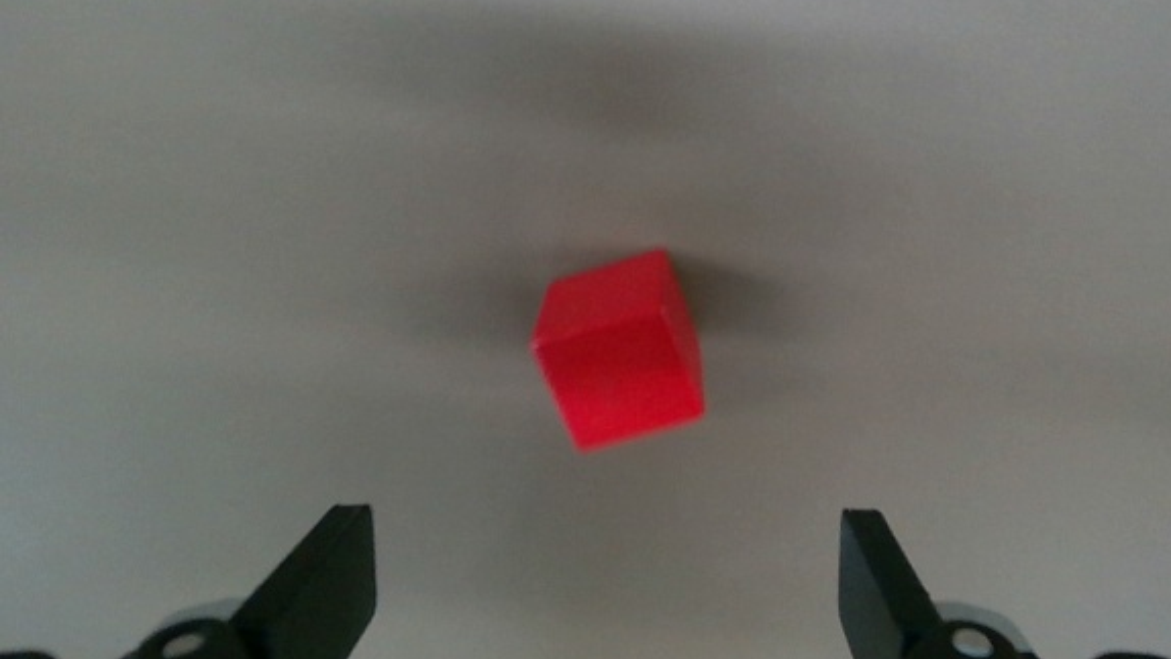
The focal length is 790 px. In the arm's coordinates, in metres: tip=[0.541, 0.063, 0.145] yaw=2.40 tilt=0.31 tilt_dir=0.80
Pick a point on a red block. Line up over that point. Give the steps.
Red block: pixel (615, 341)
Going straight down, the gripper lands at: (634, 232)
Error right in the image ≈ -0.006 m
Error up in the image ≈ -0.019 m
Image right, in the arm's axes = (cos(yaw), sin(yaw)) = (cos(2.40), sin(2.40)) = (-0.737, 0.675)
Image up, in the arm's axes = (-sin(yaw), cos(yaw)) = (-0.675, -0.737)
Move = error right × image right + error up × image up = -0.006 × (-0.737, 0.675) + (-0.019) × (-0.675, -0.737) = (0.017, 0.010) m
New position = tip + move = (0.541, 0.063) + (0.017, 0.010) = (0.558, 0.073) m
Length of the move = √(0.017² + 0.010²) = 0.01972 m
Lined up before the move (within 0.02 m)? 0.01972 < 0.02, so yes
